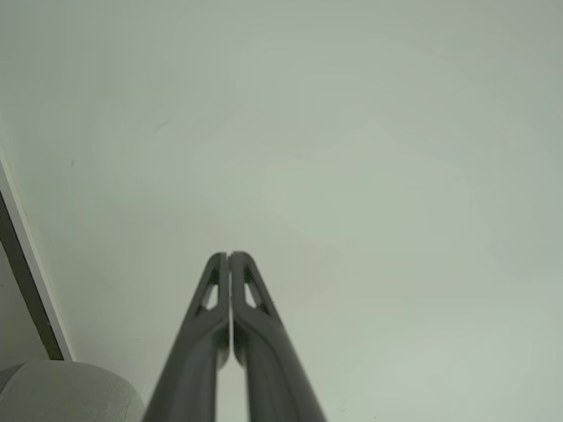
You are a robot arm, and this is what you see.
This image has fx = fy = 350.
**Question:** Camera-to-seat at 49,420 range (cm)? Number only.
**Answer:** 49.1

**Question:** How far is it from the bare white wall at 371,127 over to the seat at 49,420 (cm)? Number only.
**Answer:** 74.0

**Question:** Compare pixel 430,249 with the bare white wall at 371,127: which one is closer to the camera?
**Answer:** bare white wall at 371,127

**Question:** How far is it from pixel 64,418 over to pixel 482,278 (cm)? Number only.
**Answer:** 88.8

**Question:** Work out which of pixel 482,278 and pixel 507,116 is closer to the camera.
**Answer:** pixel 507,116

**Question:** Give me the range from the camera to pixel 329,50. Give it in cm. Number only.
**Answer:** 58.4

